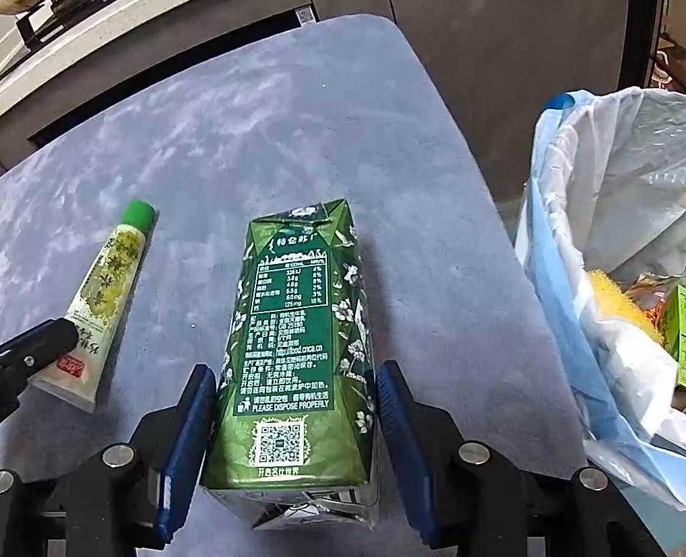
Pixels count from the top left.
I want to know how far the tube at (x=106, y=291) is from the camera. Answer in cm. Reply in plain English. Roughly 22.0 cm from the viewpoint.
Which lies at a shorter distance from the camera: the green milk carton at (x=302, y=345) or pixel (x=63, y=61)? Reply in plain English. It looks like the green milk carton at (x=302, y=345) is nearer.
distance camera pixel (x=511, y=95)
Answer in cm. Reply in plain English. Approximately 73.4 cm.
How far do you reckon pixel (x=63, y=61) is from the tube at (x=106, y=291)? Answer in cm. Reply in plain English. About 54.8 cm apart.
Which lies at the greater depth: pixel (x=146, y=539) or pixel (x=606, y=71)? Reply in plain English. The more distant is pixel (x=606, y=71).
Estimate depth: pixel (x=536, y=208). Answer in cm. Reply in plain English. It's 19.4 cm away.
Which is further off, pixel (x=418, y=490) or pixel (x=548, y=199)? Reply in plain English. I'd go with pixel (x=548, y=199).
